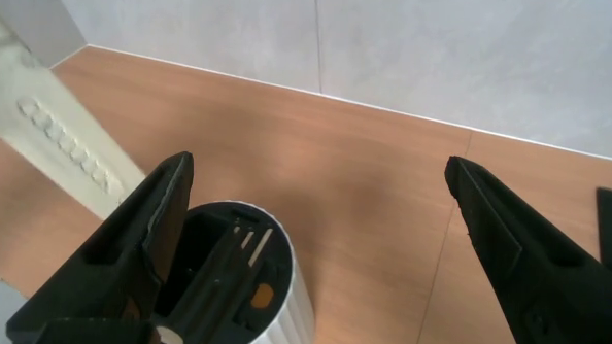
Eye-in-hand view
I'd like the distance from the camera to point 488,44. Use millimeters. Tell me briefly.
Depth: 554 millimetres.

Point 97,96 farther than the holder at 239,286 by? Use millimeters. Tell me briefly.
It's 608 millimetres deeper.

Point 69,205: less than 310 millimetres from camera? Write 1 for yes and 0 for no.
0

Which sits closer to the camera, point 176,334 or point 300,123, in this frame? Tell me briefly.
That's point 176,334.

